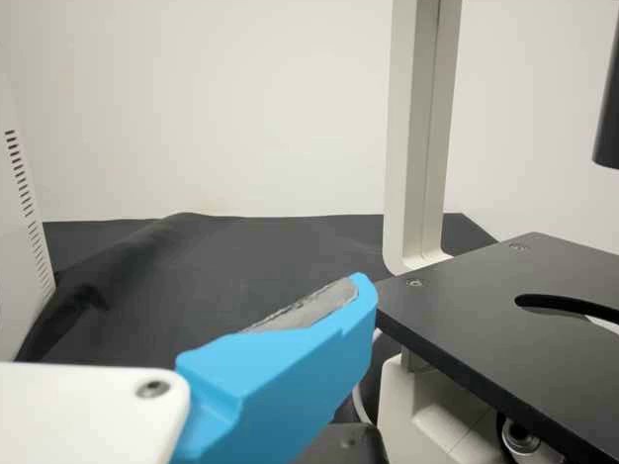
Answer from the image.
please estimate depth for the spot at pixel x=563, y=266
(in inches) 11.5in.
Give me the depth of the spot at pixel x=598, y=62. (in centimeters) 88.7cm.
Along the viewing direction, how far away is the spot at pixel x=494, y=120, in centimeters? 93.8cm.
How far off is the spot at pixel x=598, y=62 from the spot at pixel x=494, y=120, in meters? 0.222m.
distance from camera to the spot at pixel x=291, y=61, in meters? 0.932m.
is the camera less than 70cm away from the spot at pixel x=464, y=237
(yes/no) No.
